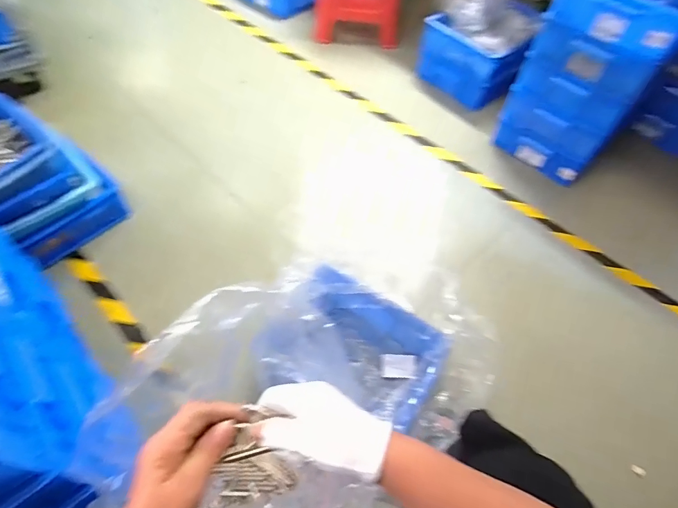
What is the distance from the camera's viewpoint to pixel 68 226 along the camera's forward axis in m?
0.979

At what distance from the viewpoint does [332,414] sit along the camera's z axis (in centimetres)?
33.9

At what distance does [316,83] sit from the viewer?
4.756 ft

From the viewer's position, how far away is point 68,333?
81.0 centimetres

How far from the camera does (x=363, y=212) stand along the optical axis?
109.0cm

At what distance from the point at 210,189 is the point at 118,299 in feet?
1.177

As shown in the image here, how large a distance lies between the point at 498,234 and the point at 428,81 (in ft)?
2.108

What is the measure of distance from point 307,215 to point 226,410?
2.650 ft

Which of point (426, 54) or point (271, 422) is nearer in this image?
point (271, 422)

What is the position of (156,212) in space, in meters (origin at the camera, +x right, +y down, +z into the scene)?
(-0.483, -0.110, 1.068)

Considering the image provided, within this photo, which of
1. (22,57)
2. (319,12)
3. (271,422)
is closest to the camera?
(271,422)

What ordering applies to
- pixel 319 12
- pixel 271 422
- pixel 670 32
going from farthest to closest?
pixel 319 12, pixel 670 32, pixel 271 422

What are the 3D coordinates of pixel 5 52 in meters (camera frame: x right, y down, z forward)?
(-1.013, -0.612, 1.245)

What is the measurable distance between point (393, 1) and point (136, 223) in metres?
1.245

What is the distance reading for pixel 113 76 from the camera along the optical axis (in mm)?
1620

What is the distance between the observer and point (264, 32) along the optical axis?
65.43 inches

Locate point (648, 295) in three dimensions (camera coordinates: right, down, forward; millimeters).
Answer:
(845, 115, 1090)

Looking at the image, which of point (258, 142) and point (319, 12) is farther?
point (319, 12)

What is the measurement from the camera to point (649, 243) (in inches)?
47.09

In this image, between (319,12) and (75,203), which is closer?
(75,203)

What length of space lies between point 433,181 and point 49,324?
105.6 centimetres

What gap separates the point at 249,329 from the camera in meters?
0.715

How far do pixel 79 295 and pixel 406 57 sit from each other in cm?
139.1
